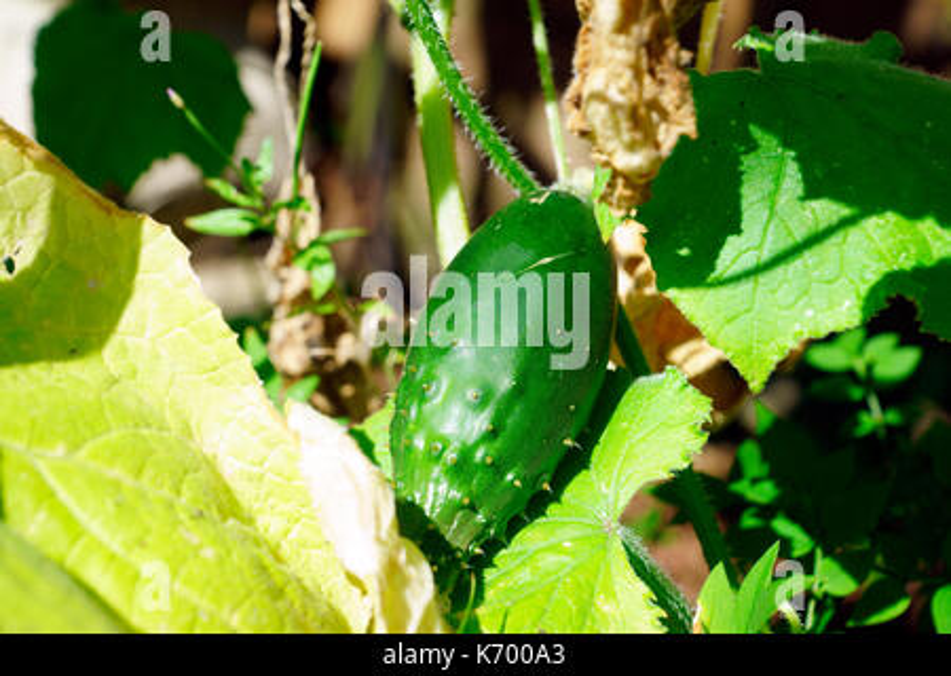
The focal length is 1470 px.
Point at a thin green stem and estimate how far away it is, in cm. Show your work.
Position in the image: (303, 119)
Edge pixels: (292, 199), (318, 43)
Apparent size = √((318 − 292)² + (199 − 43)²) = 158 px
Physical size ≈ 5.0 cm
Depth = focal length × physical size / apparent size = 1470 × 5.0 / 158 = 46.5 cm
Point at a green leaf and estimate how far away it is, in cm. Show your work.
Position in the image: (588, 527)
Edge pixels: (531, 630), (685, 379)
Apparent size = √((685 − 531)² + (630 − 379)²) = 294 px
Physical size ≈ 7.6 cm
Depth = focal length × physical size / apparent size = 1470 × 7.6 / 294 = 38.0 cm
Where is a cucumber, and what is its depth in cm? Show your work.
Position in the image: (501, 381)
Edge pixels: (442, 537), (569, 195)
Apparent size = √((569 − 442)² + (537 − 195)²) = 365 px
Physical size ≈ 9.5 cm
Depth = focal length × physical size / apparent size = 1470 × 9.5 / 365 = 38.3 cm
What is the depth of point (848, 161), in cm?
41.3
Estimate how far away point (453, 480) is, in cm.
37.2
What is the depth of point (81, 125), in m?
0.576
